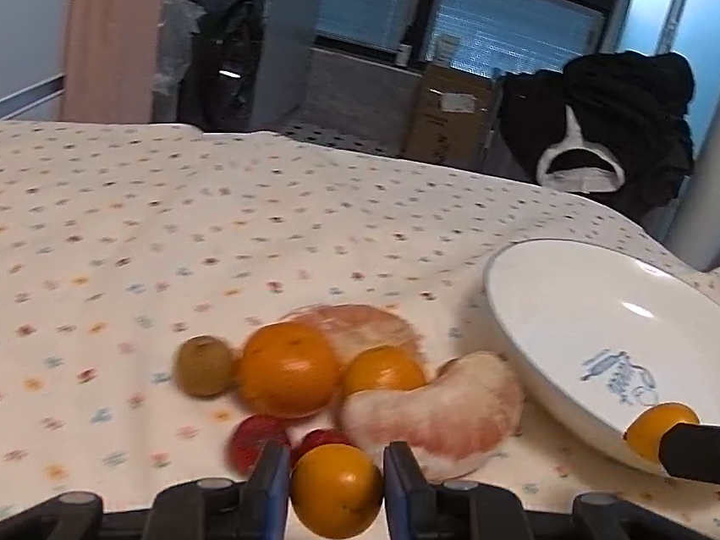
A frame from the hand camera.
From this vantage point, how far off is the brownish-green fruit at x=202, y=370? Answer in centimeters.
26.1 centimeters.
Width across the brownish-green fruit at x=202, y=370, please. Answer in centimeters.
2.7 centimeters.
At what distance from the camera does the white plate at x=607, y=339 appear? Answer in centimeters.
36.9 centimeters.
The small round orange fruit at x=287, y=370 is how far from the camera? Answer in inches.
9.9 inches.
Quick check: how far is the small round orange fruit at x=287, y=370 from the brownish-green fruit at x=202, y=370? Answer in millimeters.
38 millimeters.
